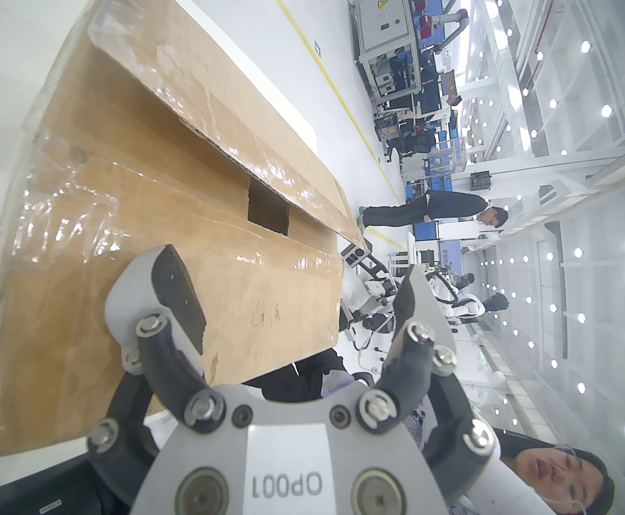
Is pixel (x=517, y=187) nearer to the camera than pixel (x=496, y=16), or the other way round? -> Pixel (x=496, y=16)
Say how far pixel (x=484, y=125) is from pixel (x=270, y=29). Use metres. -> 7.64 metres
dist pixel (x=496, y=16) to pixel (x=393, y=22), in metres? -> 4.19 metres
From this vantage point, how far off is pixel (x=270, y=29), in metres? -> 1.63 metres
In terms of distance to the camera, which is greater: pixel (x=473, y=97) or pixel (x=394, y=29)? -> Pixel (x=473, y=97)
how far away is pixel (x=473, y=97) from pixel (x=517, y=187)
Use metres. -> 2.89 metres
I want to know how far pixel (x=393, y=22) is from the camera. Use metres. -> 3.31 metres
